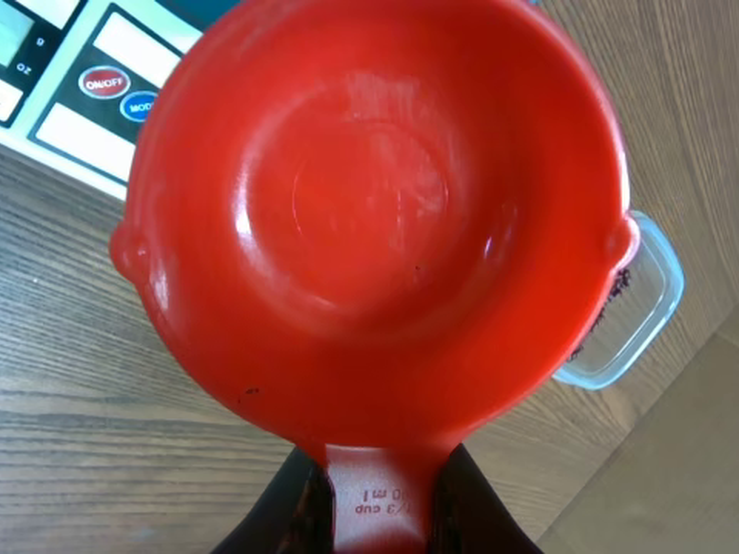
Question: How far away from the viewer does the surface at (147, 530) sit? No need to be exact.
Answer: The depth is 13 in.

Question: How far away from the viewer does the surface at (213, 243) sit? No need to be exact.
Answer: The depth is 3 in.

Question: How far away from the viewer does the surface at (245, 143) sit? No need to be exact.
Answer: The depth is 3 in.

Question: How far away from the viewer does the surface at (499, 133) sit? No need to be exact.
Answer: The depth is 4 in.

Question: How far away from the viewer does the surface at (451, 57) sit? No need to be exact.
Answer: The depth is 3 in.

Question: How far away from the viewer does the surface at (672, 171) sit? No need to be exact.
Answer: The depth is 17 in.

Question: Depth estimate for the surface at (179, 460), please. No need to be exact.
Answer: The surface at (179, 460) sits about 12 in away.

